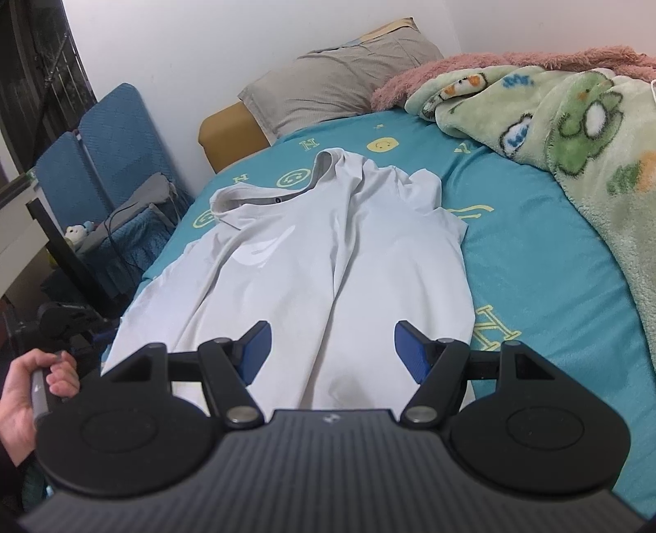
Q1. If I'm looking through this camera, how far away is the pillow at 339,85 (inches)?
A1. 33.5 inches.

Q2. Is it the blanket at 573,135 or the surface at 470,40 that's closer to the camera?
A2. The blanket at 573,135.

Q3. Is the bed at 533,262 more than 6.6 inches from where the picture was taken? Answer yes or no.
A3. Yes.

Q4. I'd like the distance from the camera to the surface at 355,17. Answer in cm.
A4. 90.3 centimetres.

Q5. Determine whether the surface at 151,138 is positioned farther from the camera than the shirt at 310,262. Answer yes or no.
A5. Yes.

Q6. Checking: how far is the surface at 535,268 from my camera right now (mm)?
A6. 250 millimetres.

